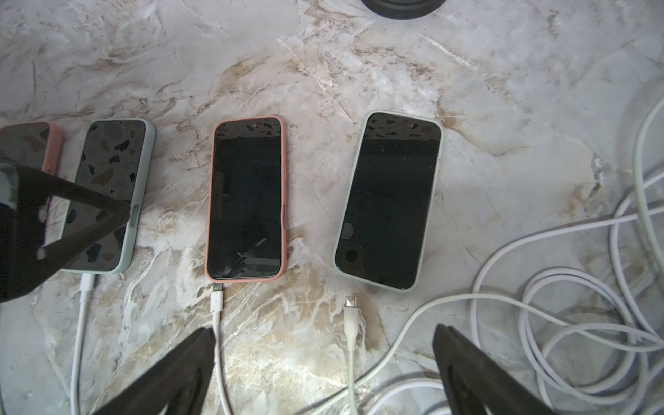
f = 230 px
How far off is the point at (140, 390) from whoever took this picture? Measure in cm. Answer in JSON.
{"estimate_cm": 6.2}
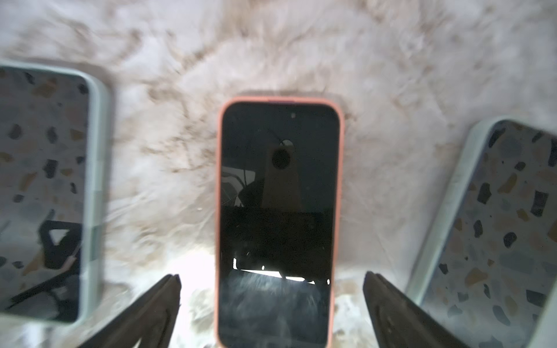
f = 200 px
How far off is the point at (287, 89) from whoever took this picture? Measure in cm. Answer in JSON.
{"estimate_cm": 12.3}
